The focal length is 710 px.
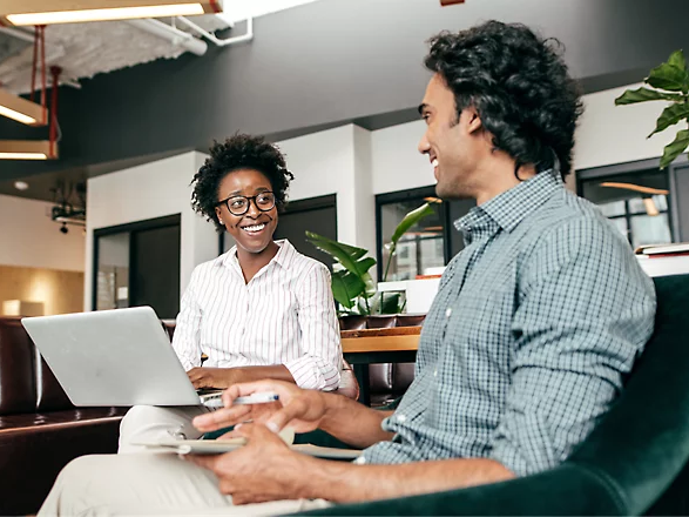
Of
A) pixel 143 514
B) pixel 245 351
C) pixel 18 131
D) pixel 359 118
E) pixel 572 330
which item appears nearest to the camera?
pixel 572 330

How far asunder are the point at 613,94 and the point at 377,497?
16.6ft

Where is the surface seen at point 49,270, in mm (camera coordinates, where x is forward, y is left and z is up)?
(10754, 4460, -186)

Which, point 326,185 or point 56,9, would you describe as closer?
point 56,9

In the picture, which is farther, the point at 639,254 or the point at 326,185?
the point at 326,185

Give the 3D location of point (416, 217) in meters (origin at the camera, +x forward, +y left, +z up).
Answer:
(4.25, -0.43, 0.24)

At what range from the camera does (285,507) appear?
1.02 m

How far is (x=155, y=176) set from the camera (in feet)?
24.4

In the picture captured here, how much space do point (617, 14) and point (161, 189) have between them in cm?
463

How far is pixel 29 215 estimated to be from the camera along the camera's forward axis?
402 inches

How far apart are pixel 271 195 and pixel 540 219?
1.32 m

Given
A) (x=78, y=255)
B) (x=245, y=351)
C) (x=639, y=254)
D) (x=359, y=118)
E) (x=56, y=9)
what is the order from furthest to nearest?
(x=78, y=255) > (x=359, y=118) > (x=56, y=9) > (x=639, y=254) > (x=245, y=351)

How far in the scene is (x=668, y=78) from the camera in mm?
2587

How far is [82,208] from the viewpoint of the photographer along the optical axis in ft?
31.8

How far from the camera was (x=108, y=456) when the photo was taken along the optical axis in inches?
46.7

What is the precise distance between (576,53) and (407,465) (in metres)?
4.68

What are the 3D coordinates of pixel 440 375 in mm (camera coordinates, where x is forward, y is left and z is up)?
(1043, -141, -172)

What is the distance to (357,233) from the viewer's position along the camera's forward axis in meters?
6.13

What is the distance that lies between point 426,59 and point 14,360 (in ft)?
7.73

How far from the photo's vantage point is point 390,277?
6371mm

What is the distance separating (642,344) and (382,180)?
214 inches

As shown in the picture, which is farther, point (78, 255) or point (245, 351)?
point (78, 255)

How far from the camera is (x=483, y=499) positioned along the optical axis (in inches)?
29.0
